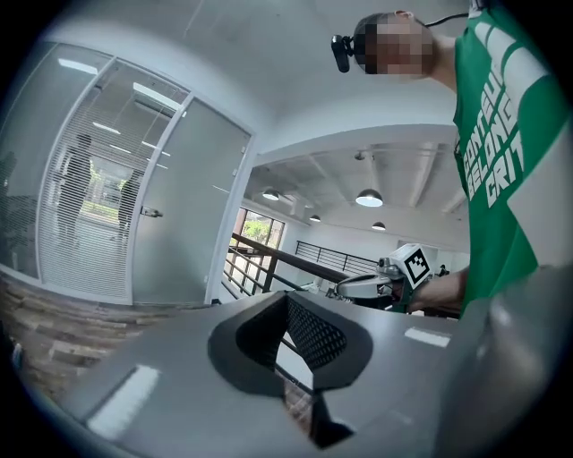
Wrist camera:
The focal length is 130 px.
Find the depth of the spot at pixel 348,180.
375.9 centimetres.

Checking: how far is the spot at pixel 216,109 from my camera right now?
108.3 centimetres.

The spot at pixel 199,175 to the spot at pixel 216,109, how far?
76.6 centimetres.

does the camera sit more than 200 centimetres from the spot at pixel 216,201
No.

